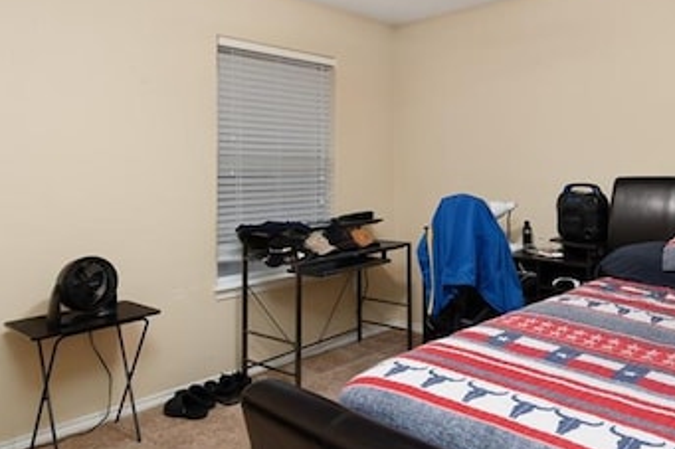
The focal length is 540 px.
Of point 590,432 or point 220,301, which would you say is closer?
point 590,432

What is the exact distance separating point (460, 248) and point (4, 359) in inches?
85.5

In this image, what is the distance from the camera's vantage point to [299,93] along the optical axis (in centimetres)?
384

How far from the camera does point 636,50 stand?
9.21 feet

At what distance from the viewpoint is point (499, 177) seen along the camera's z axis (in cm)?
364

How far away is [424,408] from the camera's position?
1.24 m

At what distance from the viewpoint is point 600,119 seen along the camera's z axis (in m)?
3.01

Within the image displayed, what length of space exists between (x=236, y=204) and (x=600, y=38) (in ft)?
8.25

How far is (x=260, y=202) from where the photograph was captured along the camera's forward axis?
3.73m

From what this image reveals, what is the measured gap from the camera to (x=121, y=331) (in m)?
3.21

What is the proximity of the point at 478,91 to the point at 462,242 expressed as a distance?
4.89 ft

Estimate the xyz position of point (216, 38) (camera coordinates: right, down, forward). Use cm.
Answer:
(-70, -114, 338)

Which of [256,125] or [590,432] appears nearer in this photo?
[590,432]

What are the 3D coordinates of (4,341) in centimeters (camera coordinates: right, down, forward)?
(-147, 51, 289)

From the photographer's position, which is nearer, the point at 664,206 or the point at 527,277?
the point at 664,206

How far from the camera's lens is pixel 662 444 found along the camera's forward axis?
0.96 m

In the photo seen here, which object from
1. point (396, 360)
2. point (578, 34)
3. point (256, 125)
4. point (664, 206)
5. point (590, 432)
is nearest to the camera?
point (590, 432)

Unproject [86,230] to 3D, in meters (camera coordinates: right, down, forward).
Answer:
(-1.23, 0.01, 3.05)

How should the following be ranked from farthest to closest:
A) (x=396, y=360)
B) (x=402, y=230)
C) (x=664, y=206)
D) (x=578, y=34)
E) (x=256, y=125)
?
(x=402, y=230), (x=256, y=125), (x=578, y=34), (x=664, y=206), (x=396, y=360)

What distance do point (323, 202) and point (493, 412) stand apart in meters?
2.99

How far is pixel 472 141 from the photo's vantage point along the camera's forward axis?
3.79 metres

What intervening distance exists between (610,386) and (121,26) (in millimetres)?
2918

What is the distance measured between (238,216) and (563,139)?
2143 millimetres
